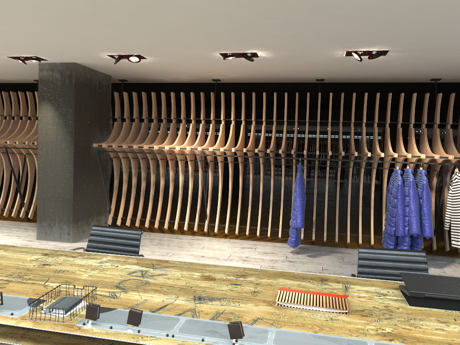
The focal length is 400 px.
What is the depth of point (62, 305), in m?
1.893
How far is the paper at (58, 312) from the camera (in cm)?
193.2
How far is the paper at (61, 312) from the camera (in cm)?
193.2
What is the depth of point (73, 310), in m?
1.930
